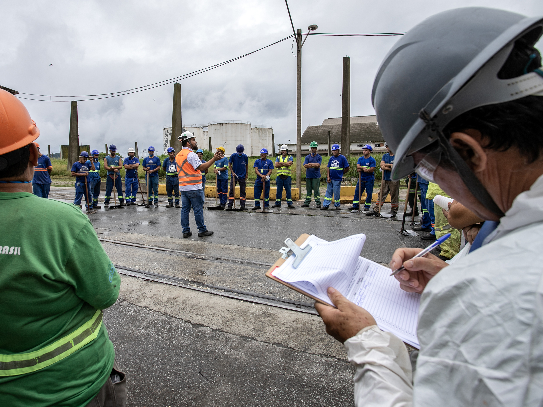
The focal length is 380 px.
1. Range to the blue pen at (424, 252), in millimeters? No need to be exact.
712 millimetres.
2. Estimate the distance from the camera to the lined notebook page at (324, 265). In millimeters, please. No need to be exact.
708 millimetres.
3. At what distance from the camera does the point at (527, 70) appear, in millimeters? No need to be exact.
436 millimetres.
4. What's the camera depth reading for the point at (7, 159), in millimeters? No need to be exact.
628 millimetres.
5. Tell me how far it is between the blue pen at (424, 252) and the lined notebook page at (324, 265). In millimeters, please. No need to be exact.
190 millimetres.
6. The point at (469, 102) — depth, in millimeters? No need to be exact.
450 millimetres.
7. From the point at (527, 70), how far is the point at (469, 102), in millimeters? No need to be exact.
67 millimetres.
